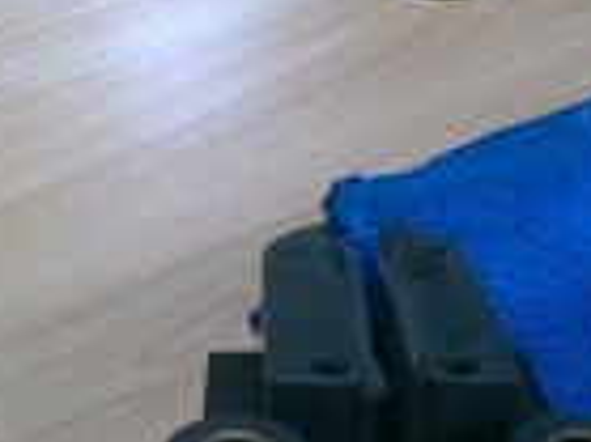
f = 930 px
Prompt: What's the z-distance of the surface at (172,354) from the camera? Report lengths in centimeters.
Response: about 22.6 centimeters

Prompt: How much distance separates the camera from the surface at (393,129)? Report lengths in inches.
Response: about 11.7 inches

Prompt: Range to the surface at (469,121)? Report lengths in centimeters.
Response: about 30.8 centimeters

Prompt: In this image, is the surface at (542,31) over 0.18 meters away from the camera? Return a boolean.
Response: true

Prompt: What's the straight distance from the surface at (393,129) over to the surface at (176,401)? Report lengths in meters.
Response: about 0.124 meters

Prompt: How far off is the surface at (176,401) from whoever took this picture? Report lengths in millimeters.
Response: about 217 millimeters

